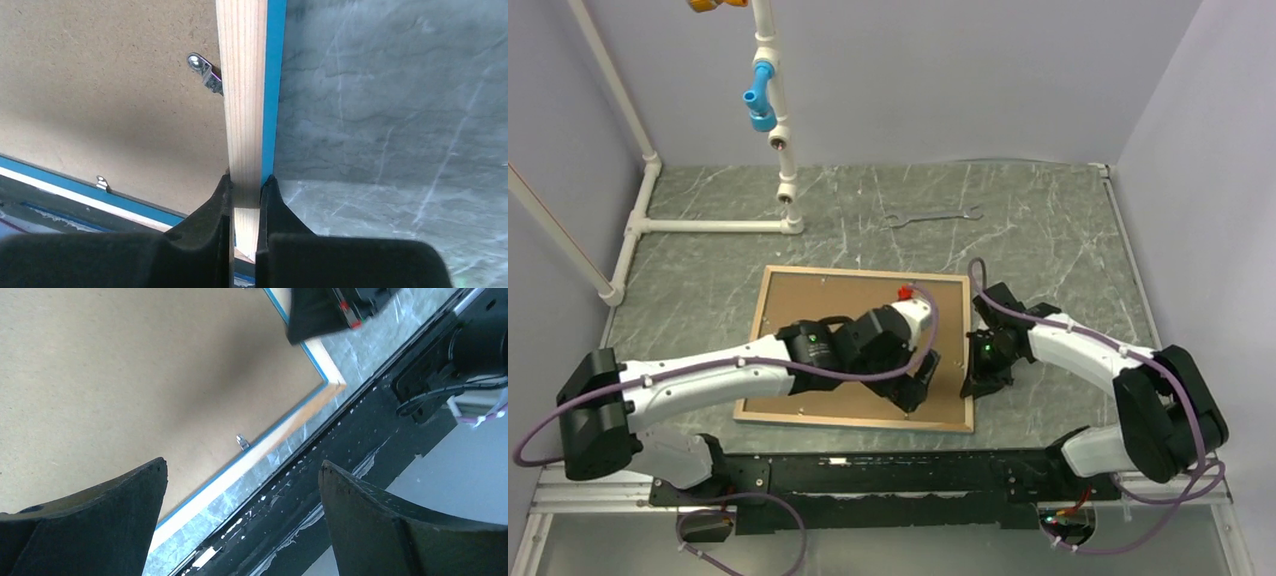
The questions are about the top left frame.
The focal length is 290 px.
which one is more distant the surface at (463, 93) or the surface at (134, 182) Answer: the surface at (134, 182)
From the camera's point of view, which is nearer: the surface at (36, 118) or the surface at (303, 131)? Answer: the surface at (303, 131)
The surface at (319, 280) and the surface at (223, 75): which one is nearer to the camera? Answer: the surface at (319, 280)
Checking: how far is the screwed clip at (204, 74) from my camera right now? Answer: around 12.2 cm
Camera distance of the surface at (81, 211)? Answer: around 30.5 cm
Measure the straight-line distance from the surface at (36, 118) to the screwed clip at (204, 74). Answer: around 15.2 cm
